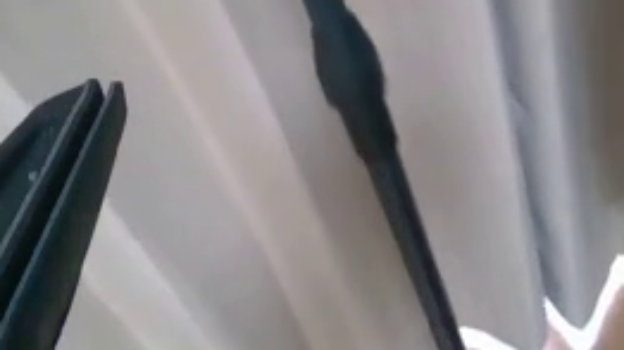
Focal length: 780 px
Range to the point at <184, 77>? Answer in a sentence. It's roughly 0.674m from the lens.
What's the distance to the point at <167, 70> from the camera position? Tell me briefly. Looks like 0.664m.
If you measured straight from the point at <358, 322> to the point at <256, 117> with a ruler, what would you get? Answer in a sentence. The distance is about 0.368m.
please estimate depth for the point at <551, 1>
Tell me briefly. Somewhere near 0.629m.
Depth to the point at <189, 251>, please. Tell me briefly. 0.802m or so.
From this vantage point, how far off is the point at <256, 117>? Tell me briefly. Roughly 0.696m.
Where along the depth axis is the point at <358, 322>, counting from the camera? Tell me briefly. Maybe 0.962m.
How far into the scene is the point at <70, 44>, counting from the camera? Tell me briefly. About 0.599m.
